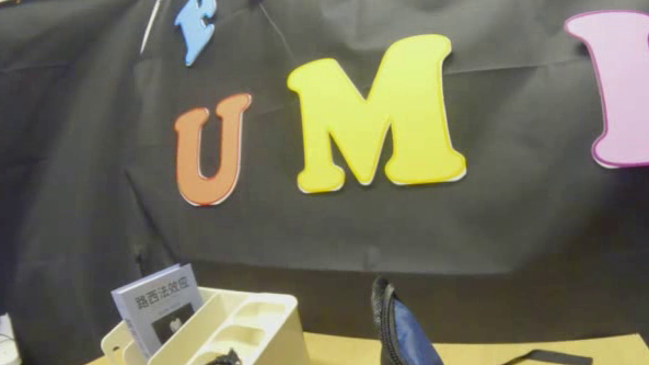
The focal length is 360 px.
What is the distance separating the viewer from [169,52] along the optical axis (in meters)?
1.125

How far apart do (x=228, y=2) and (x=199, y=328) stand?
3.273ft

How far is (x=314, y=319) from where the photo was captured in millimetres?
759

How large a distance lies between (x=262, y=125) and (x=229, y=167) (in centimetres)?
15.1

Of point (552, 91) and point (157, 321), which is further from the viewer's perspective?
point (157, 321)

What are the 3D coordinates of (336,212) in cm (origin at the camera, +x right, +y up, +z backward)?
(2.4, -6.4, -70.6)

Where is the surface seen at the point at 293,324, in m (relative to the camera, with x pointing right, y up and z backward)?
(-0.055, -0.238, -0.507)

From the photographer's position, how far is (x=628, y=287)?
0.413 m

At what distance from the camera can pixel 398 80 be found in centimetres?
63.4

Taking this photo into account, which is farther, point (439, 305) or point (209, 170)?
point (209, 170)

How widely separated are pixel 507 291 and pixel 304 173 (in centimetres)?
47.5

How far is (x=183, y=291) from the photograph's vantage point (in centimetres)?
61.0

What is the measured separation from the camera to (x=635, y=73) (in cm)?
36.8

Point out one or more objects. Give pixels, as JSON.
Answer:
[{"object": "cream plastic bookshelf", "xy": [241, 352]}]

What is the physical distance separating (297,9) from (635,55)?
725 millimetres

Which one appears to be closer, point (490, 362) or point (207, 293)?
point (490, 362)

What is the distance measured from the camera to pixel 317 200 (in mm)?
734

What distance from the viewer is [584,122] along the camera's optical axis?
16.96 inches
